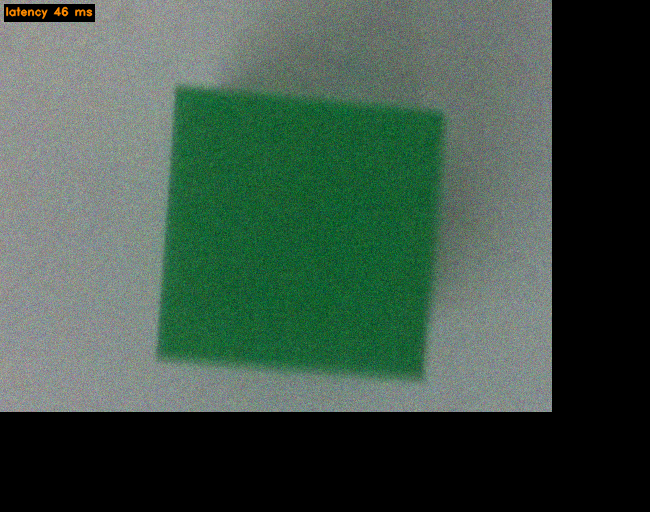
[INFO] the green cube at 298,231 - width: 49 mm
